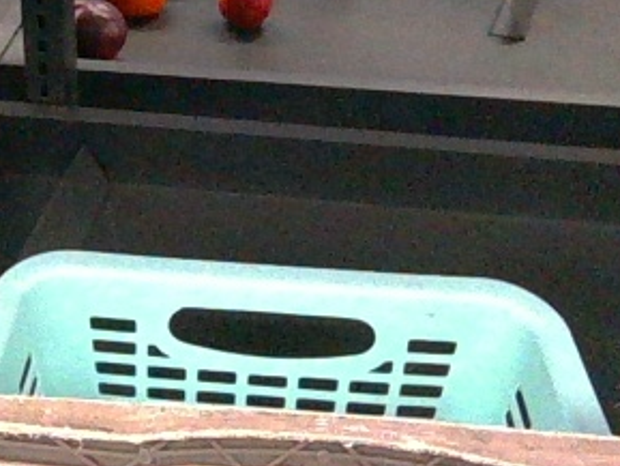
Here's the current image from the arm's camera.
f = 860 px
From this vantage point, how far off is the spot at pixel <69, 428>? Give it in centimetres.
22.5
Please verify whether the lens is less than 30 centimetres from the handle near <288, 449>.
yes
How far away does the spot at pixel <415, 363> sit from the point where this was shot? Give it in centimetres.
46.1
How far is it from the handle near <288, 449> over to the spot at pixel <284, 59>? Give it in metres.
0.924
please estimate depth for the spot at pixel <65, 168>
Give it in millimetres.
811
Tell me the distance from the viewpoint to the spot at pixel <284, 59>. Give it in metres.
1.104
